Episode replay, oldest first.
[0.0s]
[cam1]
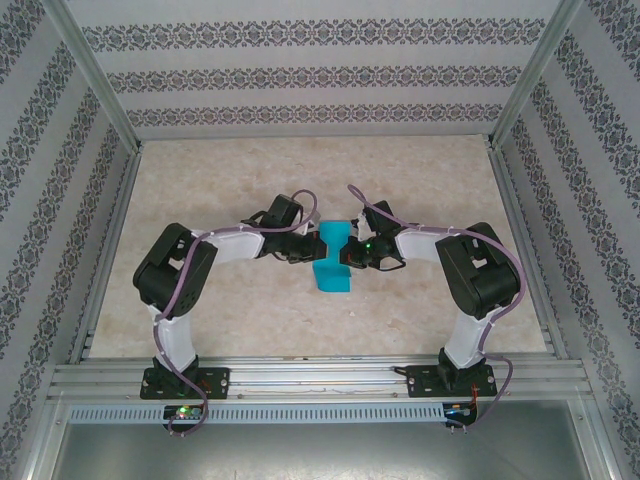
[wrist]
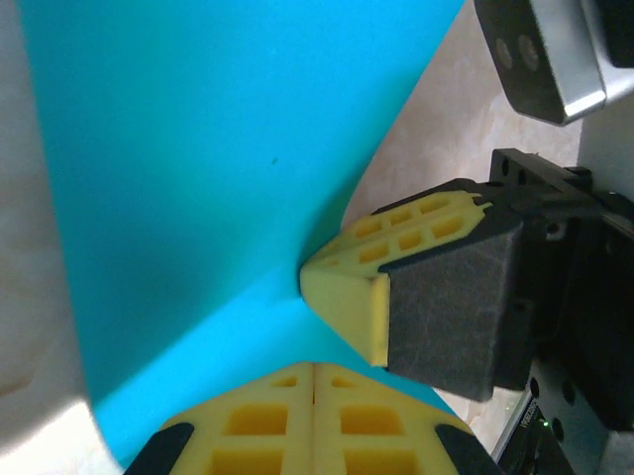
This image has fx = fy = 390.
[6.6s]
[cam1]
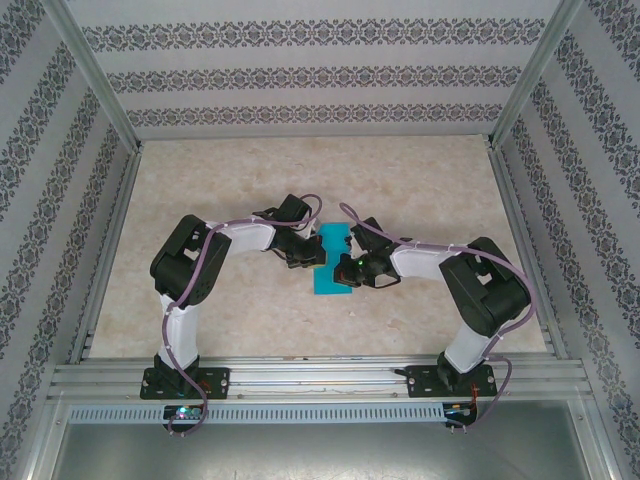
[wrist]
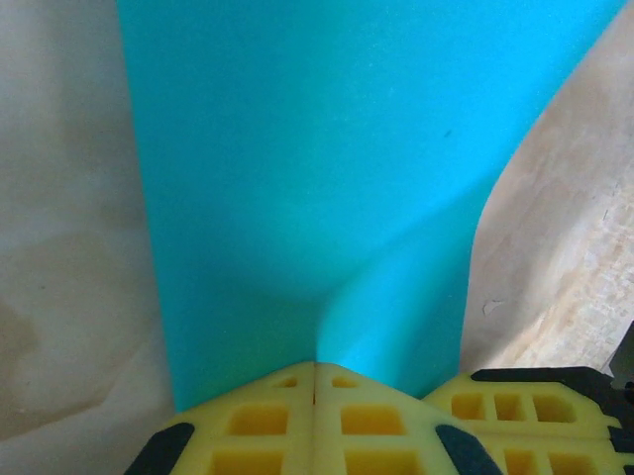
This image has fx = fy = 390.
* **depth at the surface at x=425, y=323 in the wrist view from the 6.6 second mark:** 0.120 m
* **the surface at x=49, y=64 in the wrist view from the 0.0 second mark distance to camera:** 0.081 m
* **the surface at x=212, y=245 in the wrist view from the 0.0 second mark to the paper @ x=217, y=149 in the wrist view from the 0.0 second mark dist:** 0.027 m
